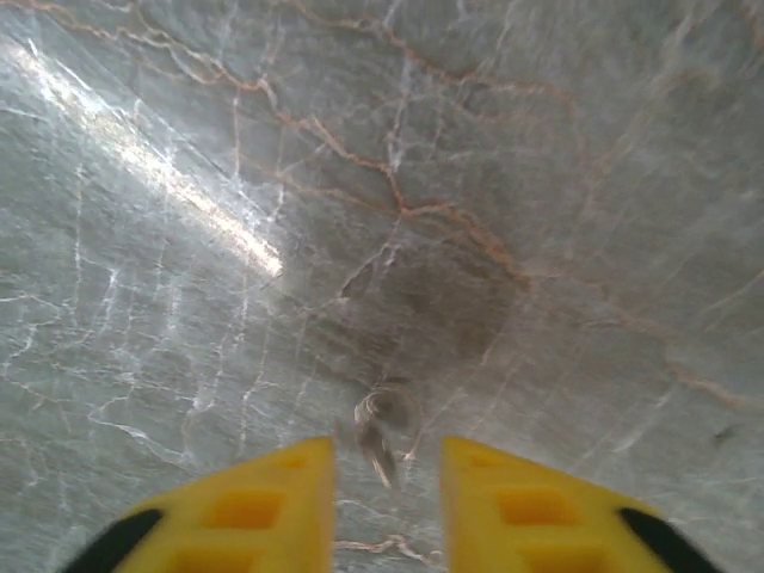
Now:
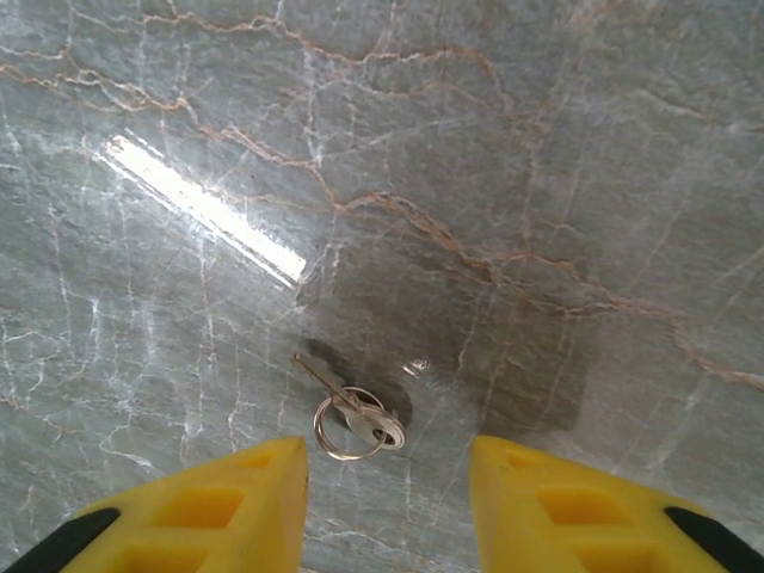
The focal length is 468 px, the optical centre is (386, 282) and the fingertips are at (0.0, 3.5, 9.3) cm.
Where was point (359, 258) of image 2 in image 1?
[414, 260]
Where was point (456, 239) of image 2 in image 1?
[507, 253]
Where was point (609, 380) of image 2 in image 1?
[603, 381]
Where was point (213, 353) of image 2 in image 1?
[241, 334]
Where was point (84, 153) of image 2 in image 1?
[134, 117]
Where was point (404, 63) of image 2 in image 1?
[498, 91]
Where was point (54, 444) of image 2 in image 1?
[31, 412]
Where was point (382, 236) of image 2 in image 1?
[440, 243]
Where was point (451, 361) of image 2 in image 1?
[476, 357]
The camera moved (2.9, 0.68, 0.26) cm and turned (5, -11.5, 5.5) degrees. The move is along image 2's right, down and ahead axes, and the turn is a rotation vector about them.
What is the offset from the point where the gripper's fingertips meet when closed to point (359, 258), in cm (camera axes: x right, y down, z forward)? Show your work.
In image 1: (414, 260)
Lens distortion: small
With the camera's turn undone = (414, 260) rotated by (-5, 11.5, -5.5) degrees = (510, 294)
Disparity in x = 510 - 359 = 151 px
Pixels from centre = 510 - 386 = 124 px
Depth = (focal length * move right - pixels from centre * move ahead) / disparity = (468 * 2.9 - 124 * 0.26) / 151 = (1357.2 - 32.24) / 151 = 1324.96 / 151 = 8.8 cm
Right of the camera = (x - centre x) * depth / focal length = (359 - 386) * 8.8 / 468 = -0.5 cm
Down from the camera = (y - centre y) * depth / focal length = (258 - 282) * 8.8 / 468 = -0.5 cm
From the fingertips = (right, down, depth) - fingertips = (-0.5, -0.5, 8.8) - (0.0, 3.5, 9.3) = (-0.5, -4.0, -0.5) cm
Would the fingertips close on that exact spot? no
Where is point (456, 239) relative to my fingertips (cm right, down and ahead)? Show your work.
In image 1: (507, 253)
Lens distortion: small
With the camera's turn undone = (507, 253) rotated by (-5, 11.5, -5.5) degrees = (612, 276)
Disparity in x = 612 - 456 = 156 px
Pixels from centre = 612 - 386 = 226 px
Depth = (focal length * move right - pixels from centre * move ahead) / disparity = (468 * 2.9 - 226 * 0.26) / 156 = (1357.2 - 58.76) / 156 = 1298.44 / 156 = 8.3 cm
Right of the camera = (x - centre x) * depth / focal length = (456 - 386) * 8.3 / 468 = 1.2 cm
Down from the camera = (y - centre y) * depth / focal length = (239 - 282) * 8.3 / 468 = -0.8 cm
From the fingertips = (right, down, depth) - fingertips = (1.2, -0.8, 8.3) - (0.0, 3.5, 9.3) = (1.2, -4.3, -1.0) cm
Would the fingertips close on that exact spot? no
